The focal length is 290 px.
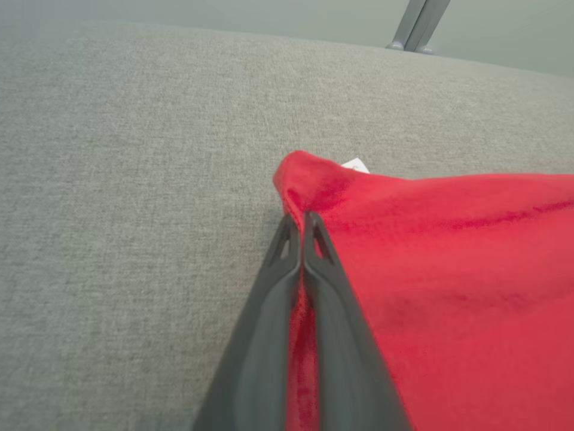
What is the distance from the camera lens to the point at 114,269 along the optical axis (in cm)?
11.7

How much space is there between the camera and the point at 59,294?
110mm

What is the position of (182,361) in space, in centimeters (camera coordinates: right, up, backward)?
(-3.7, -5.2, -10.4)

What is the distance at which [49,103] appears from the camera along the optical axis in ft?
0.523

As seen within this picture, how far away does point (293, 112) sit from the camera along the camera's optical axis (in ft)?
0.594

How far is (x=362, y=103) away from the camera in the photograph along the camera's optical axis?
0.198 m

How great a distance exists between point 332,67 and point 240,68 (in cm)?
7.2

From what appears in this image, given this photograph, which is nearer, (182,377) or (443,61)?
(182,377)

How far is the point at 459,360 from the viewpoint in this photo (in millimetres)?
114

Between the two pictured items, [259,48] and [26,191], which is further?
[259,48]

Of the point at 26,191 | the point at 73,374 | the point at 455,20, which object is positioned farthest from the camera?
the point at 455,20

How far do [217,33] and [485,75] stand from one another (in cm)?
23.9

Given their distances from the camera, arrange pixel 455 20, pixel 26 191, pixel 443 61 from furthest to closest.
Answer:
1. pixel 455 20
2. pixel 443 61
3. pixel 26 191

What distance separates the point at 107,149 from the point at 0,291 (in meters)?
0.076

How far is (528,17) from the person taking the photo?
50.4 centimetres

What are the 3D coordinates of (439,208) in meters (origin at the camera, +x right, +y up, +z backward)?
(0.074, 0.004, -0.140)

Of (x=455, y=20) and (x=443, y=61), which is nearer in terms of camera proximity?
(x=443, y=61)

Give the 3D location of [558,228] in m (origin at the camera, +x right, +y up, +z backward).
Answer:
(0.150, -0.007, -0.155)

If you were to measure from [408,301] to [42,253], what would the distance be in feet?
0.490

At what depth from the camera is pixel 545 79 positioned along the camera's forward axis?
27.4 centimetres

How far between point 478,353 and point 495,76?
10.34 inches

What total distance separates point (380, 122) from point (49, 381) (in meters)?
0.205

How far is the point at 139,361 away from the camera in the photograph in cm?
10.3
